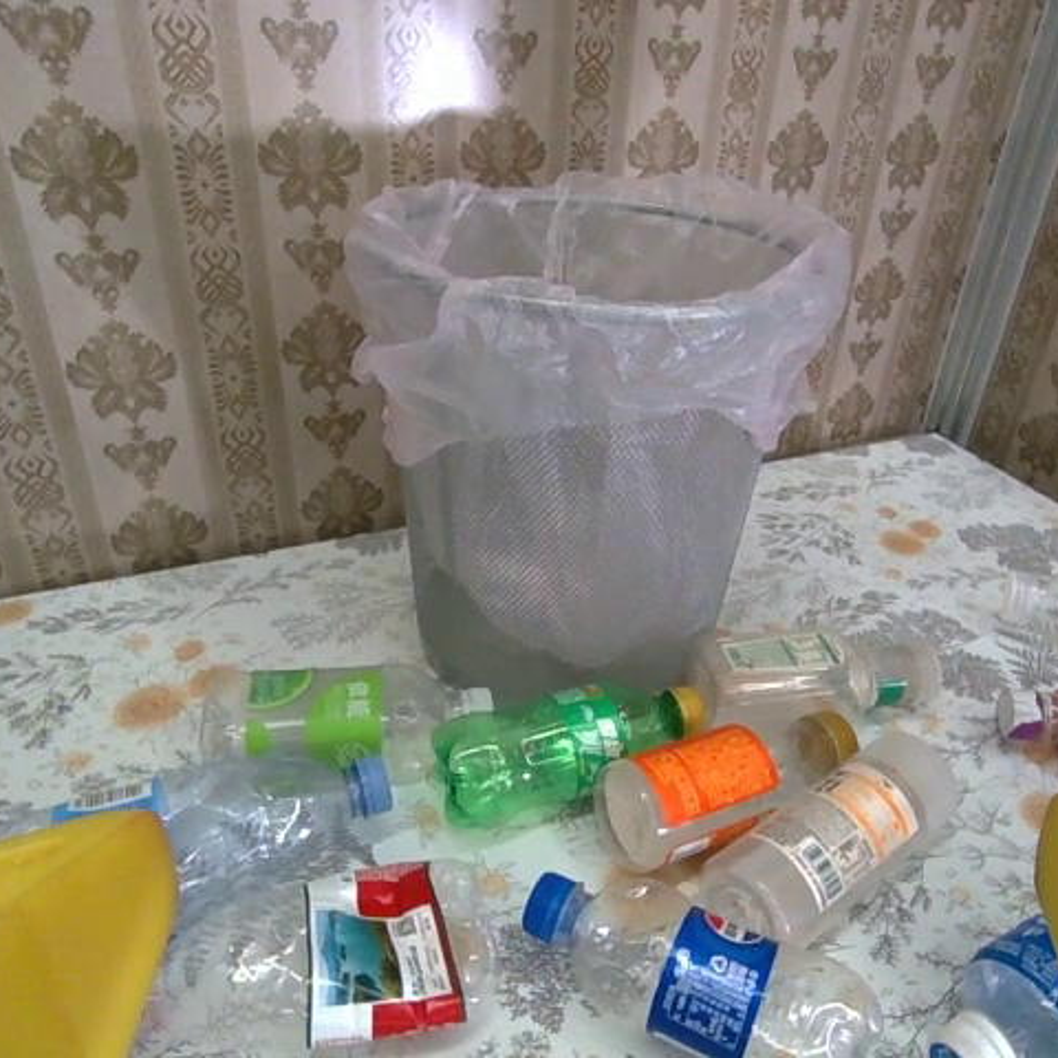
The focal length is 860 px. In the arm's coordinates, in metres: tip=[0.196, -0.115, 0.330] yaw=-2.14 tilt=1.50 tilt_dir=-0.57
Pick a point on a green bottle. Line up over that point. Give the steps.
Green bottle: at (510, 765)
Spot straight below the gripper: below the picture
Error right in the picture ~ -0.029 m
Error up in the picture ~ 0.271 m
Picture right, in the arm's axes = (cos(yaw), sin(yaw)) = (cos(-2.14), sin(-2.14)) = (-0.539, -0.842)
Picture up, in the arm's axes = (-sin(yaw), cos(yaw)) = (0.842, -0.539)
Move = error right * picture right + error up * picture up = -0.029 * (-0.539, -0.842) + 0.271 * (0.842, -0.539) = (0.244, -0.122) m
New position = tip + move = (0.196, -0.115) + (0.244, -0.122) = (0.440, -0.237) m
Length of the move = sqrt(0.244**2 + (-0.122)**2) = 0.273 m
Lined up before moving (within 0.02 m)? 0.273 >= 0.02, so no
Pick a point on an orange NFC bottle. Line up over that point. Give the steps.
Orange NFC bottle: at (671, 803)
Spot straight below the gripper: below the picture
Error right in the picture ~ 0.055 m
Error up in the picture ~ 0.239 m
Picture right, in the arm's axes = (cos(yaw), sin(yaw)) = (cos(-2.14), sin(-2.14)) = (-0.539, -0.842)
Picture up, in the arm's axes = (-sin(yaw), cos(yaw)) = (0.842, -0.539)
Move = error right * picture right + error up * picture up = 0.055 * (-0.539, -0.842) + 0.239 * (0.842, -0.539) = (0.172, -0.175) m
New position = tip + move = (0.196, -0.115) + (0.172, -0.175) = (0.368, -0.290) m
Length of the move = sqrt(0.172**2 + (-0.175)**2) = 0.245 m
Lined up before moving (within 0.02 m)? 0.245 >= 0.02, so no
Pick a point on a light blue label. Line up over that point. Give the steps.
Light blue label: at (715, 979)
Spot straight below the gripper: below the picture
Error right in the picture ~ 0.066 m
Error up in the picture ~ 0.149 m
Picture right, in the arm's axes = (cos(yaw), sin(yaw)) = (cos(-2.14), sin(-2.14)) = (-0.539, -0.842)
Picture up, in the arm's axes = (-sin(yaw), cos(yaw)) = (0.842, -0.539)
Move = error right * picture right + error up * picture up = 0.066 * (-0.539, -0.842) + 0.149 * (0.842, -0.539) = (0.090, -0.136) m
New position = tip + move = (0.196, -0.115) + (0.090, -0.136) = (0.286, -0.251) m
Length of the move = sqrt(0.090**2 + (-0.136)**2) = 0.163 m
Lined up before moving (within 0.02 m)? 0.163 >= 0.02, so no
